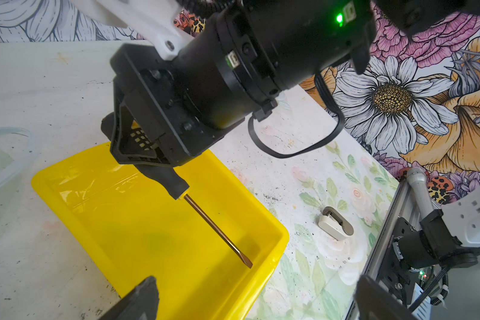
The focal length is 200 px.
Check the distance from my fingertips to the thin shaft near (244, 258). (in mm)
166

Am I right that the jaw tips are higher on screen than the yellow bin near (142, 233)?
No

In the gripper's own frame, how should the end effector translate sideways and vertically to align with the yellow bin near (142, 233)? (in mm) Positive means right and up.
[-157, -103]

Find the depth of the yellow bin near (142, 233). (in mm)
276

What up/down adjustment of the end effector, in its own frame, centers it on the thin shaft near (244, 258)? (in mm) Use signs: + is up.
-113

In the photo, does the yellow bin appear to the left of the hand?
Yes

